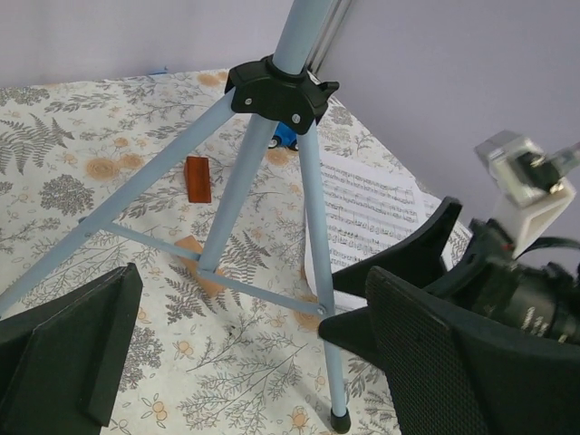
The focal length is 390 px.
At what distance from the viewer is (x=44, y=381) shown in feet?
0.26

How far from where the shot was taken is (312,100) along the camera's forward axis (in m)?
0.23

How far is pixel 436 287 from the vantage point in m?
0.24

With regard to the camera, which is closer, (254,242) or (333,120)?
(254,242)

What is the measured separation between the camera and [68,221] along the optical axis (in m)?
0.41

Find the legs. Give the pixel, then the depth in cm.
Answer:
(232, 208), 32.1 cm

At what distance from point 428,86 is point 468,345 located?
74.1cm

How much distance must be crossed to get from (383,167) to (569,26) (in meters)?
0.31

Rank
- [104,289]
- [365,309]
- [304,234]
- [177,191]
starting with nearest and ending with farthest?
1. [104,289]
2. [365,309]
3. [177,191]
4. [304,234]

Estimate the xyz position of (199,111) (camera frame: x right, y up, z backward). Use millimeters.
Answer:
(-146, 170, -619)

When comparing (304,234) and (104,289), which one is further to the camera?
(304,234)

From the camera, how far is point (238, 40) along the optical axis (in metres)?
0.71

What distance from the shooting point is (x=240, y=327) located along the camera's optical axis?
0.42 m

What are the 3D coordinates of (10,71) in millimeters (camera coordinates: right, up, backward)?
(-378, 198, -492)

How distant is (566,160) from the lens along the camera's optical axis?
22.3 cm

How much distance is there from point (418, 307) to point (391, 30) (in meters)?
0.77

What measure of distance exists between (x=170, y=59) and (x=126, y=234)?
0.44 meters

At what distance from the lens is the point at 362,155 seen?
71.2cm
